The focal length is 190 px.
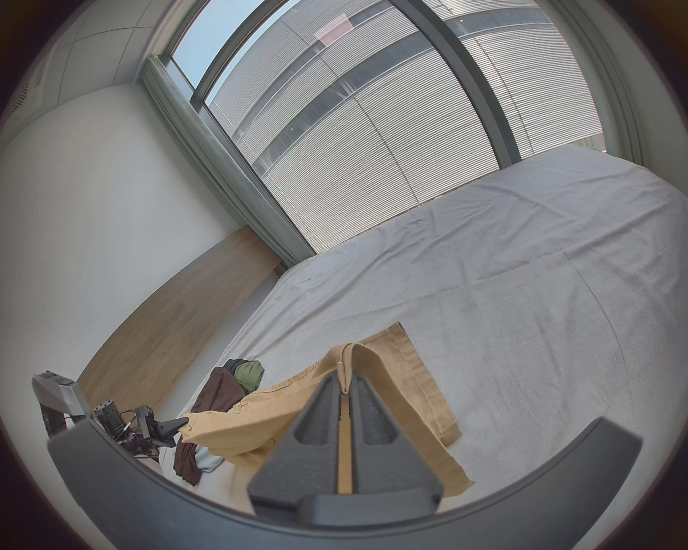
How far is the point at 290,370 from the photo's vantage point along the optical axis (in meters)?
0.45

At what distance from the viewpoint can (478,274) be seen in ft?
1.08

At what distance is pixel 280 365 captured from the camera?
497mm

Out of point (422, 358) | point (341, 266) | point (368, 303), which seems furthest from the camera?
point (341, 266)

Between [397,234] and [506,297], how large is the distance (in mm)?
526

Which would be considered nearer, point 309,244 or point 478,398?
point 478,398

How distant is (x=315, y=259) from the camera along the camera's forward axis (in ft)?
3.94

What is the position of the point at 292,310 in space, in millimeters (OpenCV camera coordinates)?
(-210, 147, 742)

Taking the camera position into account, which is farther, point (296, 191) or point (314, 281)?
point (296, 191)

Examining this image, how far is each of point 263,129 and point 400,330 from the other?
1398mm

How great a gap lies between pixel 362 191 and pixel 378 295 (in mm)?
782

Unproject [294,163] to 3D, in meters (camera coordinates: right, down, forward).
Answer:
(-0.313, -0.717, 1.061)

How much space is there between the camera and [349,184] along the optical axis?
3.428ft

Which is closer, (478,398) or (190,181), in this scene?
(478,398)

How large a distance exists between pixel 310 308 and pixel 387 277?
0.30 meters

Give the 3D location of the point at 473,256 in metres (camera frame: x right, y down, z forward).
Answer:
(0.300, -0.042, 0.373)

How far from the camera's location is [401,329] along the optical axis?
340mm

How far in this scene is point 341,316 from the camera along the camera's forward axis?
510 mm

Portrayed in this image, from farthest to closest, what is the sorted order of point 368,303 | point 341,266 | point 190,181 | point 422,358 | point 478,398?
point 190,181 → point 341,266 → point 368,303 → point 422,358 → point 478,398

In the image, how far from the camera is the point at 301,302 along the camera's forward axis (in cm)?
75.5

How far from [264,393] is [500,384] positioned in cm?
46.1

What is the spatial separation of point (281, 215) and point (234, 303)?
66.4cm

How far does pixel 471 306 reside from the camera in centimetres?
28.9
